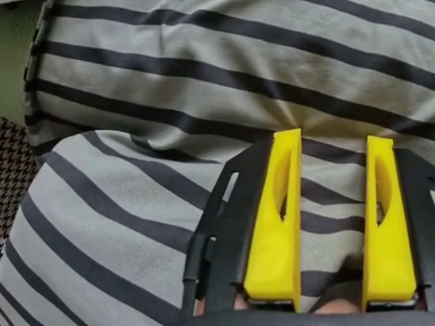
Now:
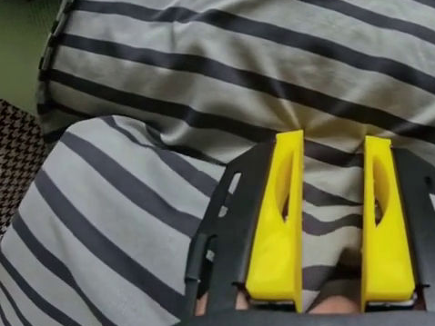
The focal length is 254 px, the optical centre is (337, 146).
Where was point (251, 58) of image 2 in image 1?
[244, 59]
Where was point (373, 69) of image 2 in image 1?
[369, 66]
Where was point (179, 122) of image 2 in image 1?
[173, 128]
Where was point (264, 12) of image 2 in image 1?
[255, 10]
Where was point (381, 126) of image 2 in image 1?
[379, 124]
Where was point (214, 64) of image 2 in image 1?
[205, 67]
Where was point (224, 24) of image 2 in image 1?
[214, 24]
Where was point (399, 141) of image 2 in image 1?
[398, 139]
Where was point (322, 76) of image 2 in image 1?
[318, 75]
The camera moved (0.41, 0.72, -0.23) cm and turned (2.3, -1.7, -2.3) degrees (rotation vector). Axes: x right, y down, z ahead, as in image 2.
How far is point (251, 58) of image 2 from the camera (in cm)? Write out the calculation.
Match in image 1: (244, 59)
Lens distortion: too large to triangulate
Depth ≈ 17.1 cm
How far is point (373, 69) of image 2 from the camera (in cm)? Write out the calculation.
Match in image 1: (369, 66)
Lens distortion: small
Corrected for the turn = (369, 66) rotated by (-2.3, 1.7, 2.3) degrees = (379, 78)
Disparity in y = 78 - 69 = 9 px, too small to triangulate
Depth ≈ 18.0 cm
